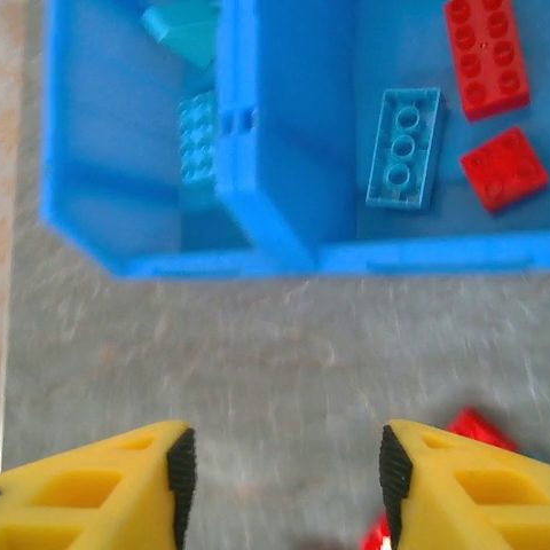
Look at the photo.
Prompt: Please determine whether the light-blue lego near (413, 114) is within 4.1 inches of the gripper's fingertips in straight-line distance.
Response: No

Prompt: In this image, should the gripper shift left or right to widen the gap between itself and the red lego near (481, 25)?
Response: Left

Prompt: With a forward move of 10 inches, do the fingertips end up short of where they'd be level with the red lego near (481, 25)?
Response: No

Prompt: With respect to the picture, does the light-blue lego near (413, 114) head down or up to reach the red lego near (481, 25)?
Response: Up

